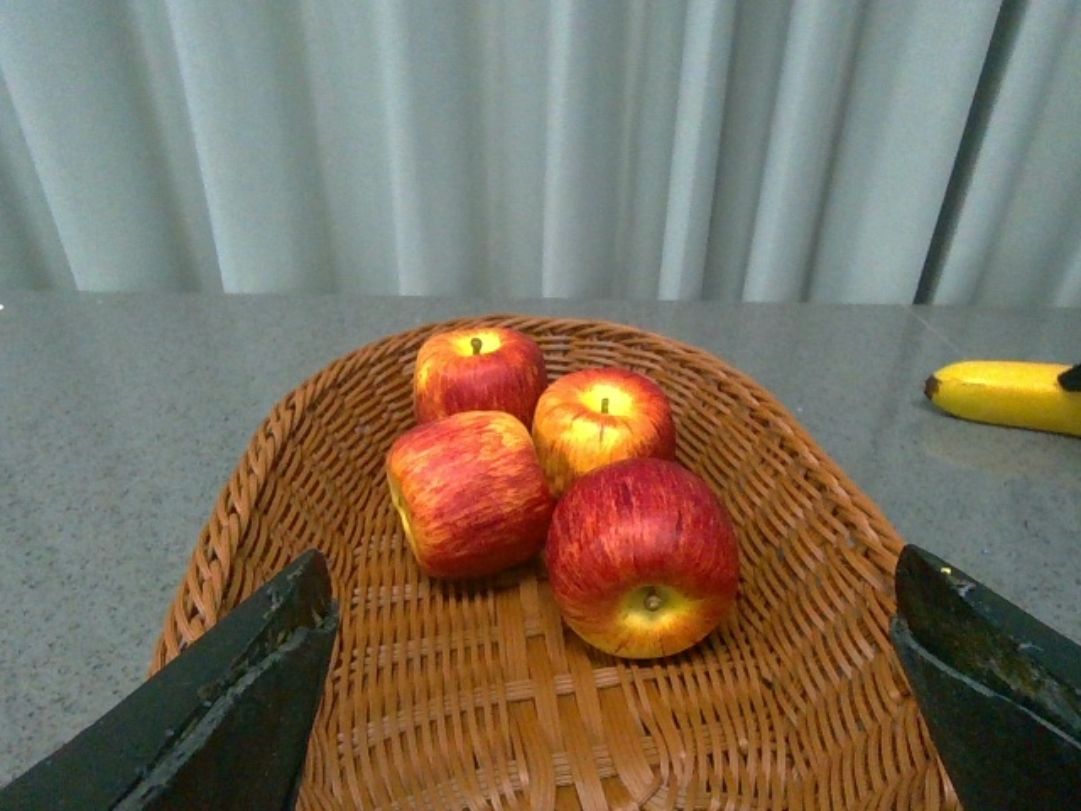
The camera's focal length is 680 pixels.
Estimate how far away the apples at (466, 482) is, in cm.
27.6
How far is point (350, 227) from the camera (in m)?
0.64
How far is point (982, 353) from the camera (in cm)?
53.3
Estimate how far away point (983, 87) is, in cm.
54.1
